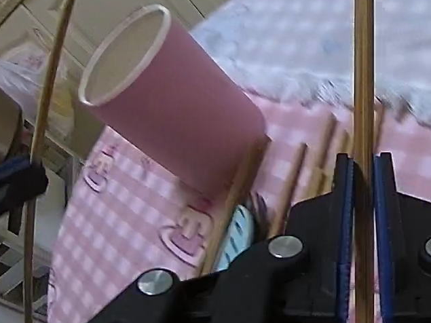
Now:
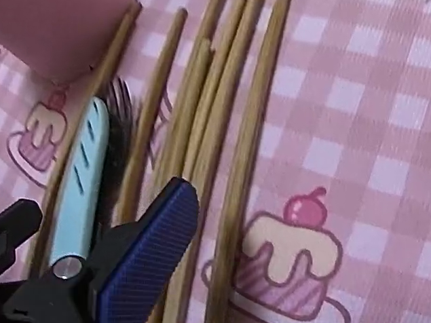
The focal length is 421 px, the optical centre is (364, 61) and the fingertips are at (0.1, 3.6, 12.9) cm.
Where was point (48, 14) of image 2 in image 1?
[198, 144]
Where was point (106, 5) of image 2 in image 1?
[240, 136]
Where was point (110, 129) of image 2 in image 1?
[254, 228]
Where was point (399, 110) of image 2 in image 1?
out of view
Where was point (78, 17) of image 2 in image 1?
[220, 145]
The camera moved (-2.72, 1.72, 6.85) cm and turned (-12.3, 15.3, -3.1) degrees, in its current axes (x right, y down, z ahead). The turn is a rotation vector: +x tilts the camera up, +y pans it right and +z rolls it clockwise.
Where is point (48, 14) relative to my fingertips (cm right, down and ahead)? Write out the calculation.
In image 1: (198, 144)
Lens distortion: too large to triangulate
Depth ≈ 14.5 cm
Right of the camera ≈ -13.8 cm
Down from the camera ≈ -2.0 cm
Offset = (right, down, depth) − fingertips = (-13.8, -2.0, 14.5) − (0.1, 3.6, 12.9) = (-13.9, -5.6, 1.6) cm
Between the fingers? no
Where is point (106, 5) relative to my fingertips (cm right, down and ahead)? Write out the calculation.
In image 1: (240, 136)
Lens distortion: too large to triangulate
Depth ≈ 17.3 cm
Right of the camera ≈ -12.4 cm
Down from the camera ≈ -2.7 cm
Offset = (right, down, depth) − fingertips = (-12.4, -2.7, 17.3) − (0.1, 3.6, 12.9) = (-12.5, -6.3, 4.4) cm
Between the fingers? no
